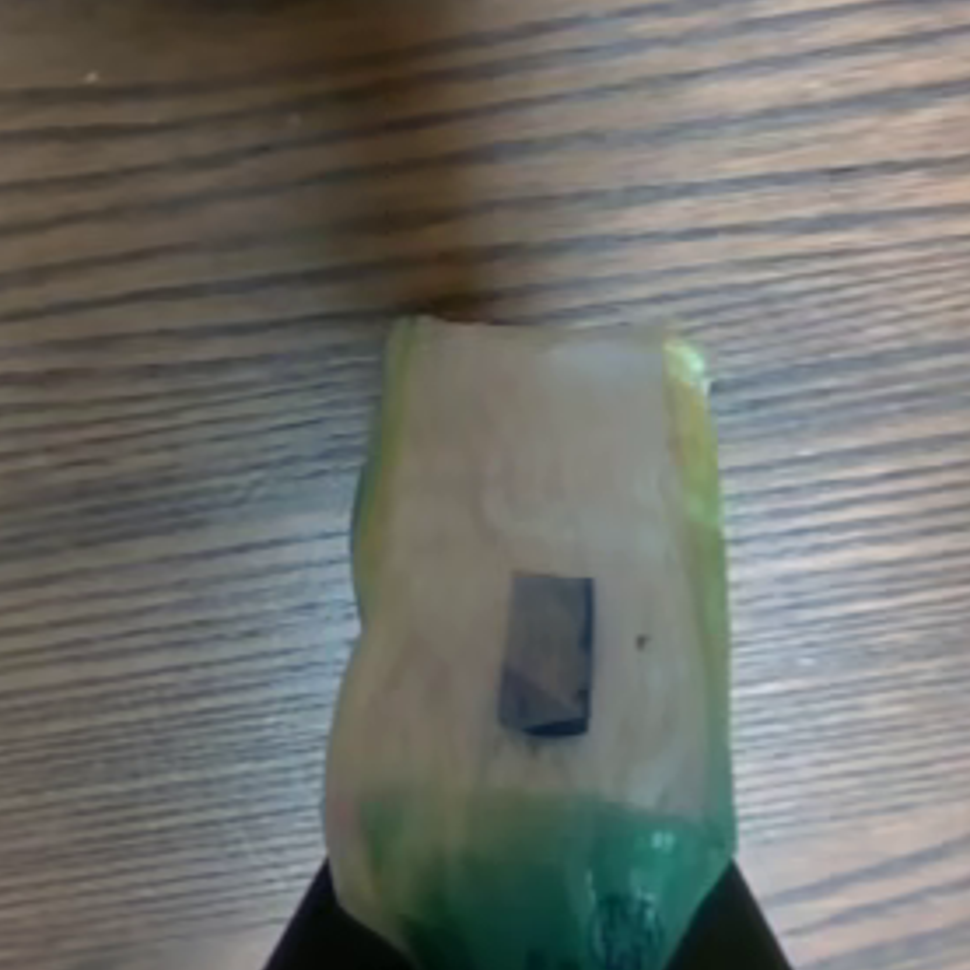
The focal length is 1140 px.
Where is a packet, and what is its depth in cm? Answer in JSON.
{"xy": [530, 635], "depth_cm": 7.4}
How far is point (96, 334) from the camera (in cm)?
14.5
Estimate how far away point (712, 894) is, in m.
0.069
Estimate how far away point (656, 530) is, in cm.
8.1
